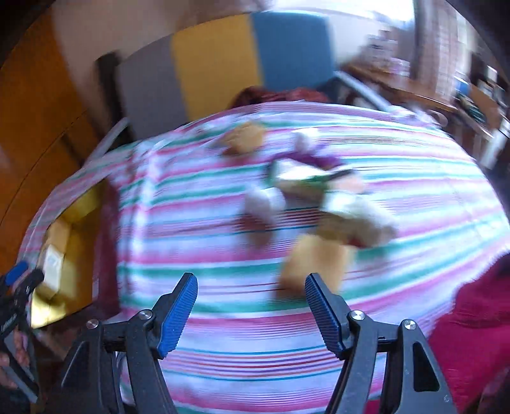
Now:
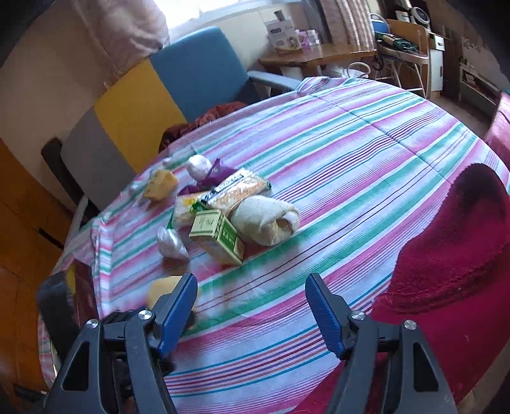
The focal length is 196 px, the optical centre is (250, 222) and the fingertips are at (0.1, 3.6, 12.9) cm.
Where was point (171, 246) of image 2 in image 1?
[265, 206]
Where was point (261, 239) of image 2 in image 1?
[367, 237]
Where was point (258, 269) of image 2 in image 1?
[351, 263]
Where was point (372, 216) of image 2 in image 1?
[439, 253]
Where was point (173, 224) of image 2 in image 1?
[274, 185]
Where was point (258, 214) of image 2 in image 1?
[374, 214]
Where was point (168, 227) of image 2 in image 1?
[270, 185]
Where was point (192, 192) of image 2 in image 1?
[300, 162]
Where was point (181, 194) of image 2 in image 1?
[283, 157]
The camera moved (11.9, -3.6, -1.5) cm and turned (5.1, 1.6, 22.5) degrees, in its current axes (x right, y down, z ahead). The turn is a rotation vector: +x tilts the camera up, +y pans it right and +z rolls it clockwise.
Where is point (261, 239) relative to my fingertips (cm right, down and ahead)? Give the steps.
Same point in image 1: (367, 237)
Lens distortion: too large to triangulate
Depth: about 21.3 cm
Right of the camera = (x - centre x) * depth / focal length = (261 - 250) * 21.3 / 196 = 1.2 cm
Down from the camera = (y - centre y) * depth / focal length = (239 - 222) * 21.3 / 196 = 1.8 cm
From the fingertips = (right, down, depth) - fingertips = (1.2, 1.8, 21.3) - (0.1, 3.6, 12.9) = (1.1, -1.8, 8.4) cm
Would the fingertips close on that exact spot? no
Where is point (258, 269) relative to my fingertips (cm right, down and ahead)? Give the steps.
Same point in image 1: (351, 263)
Lens distortion: too large to triangulate
Depth: about 22.3 cm
Right of the camera: about 0.8 cm
Down from the camera: about 5.5 cm
From the fingertips = (right, down, depth) - fingertips = (0.8, 5.5, 22.3) - (0.1, 3.6, 12.9) = (0.7, 1.9, 9.4) cm
Would the fingertips close on that exact spot? no
